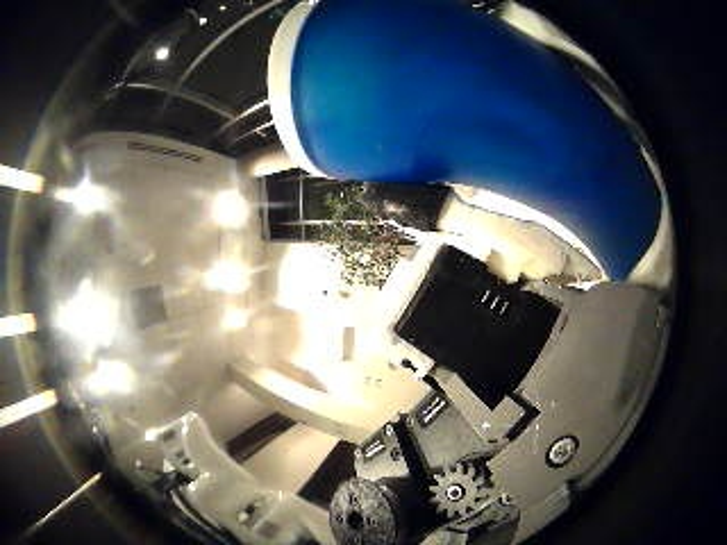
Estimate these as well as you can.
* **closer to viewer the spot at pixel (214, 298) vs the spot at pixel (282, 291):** the spot at pixel (214, 298)
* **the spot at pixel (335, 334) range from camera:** 3.37m
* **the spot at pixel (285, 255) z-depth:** 3.59m
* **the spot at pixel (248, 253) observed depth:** 3.33m
